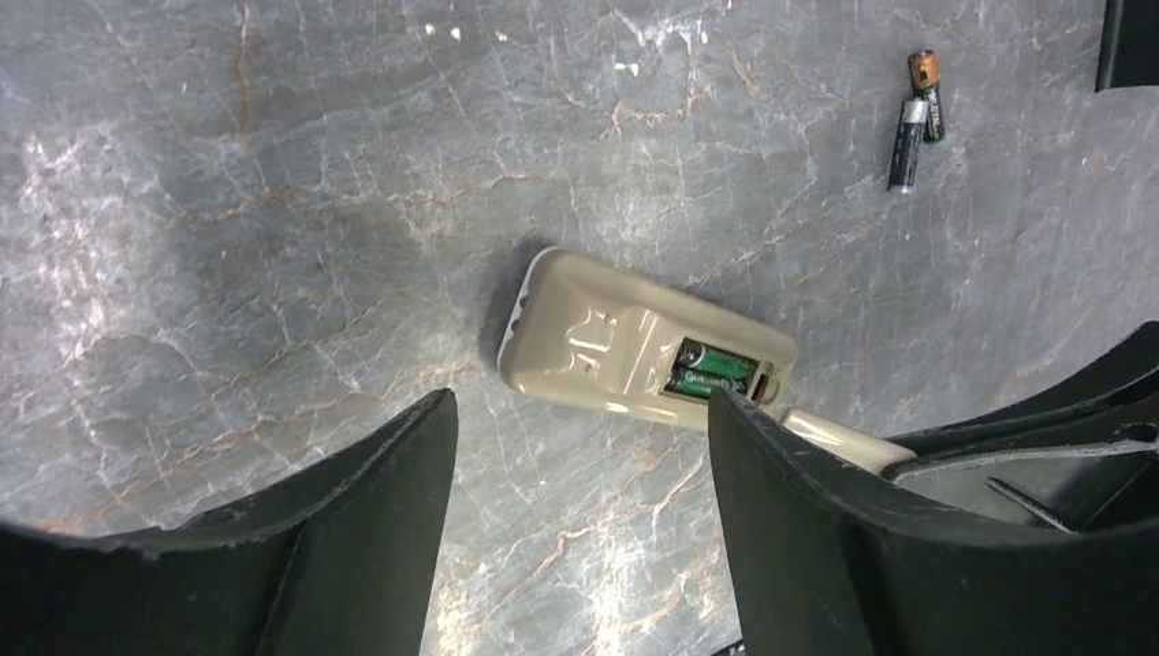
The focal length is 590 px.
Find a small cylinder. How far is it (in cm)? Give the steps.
Position in the image: (910, 123)
Opposite edges: (899, 191), (916, 98)
Size in pixels = √((916 - 899)² + (191 - 98)²) = 95 px
Physical size ≈ 4.1 cm
Distance from the camera = focal length × physical size / size in pixels = 590 × 4.1 / 95 = 25.5 cm
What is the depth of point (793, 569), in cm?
8.8
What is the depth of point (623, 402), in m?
0.207
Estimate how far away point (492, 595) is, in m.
0.226
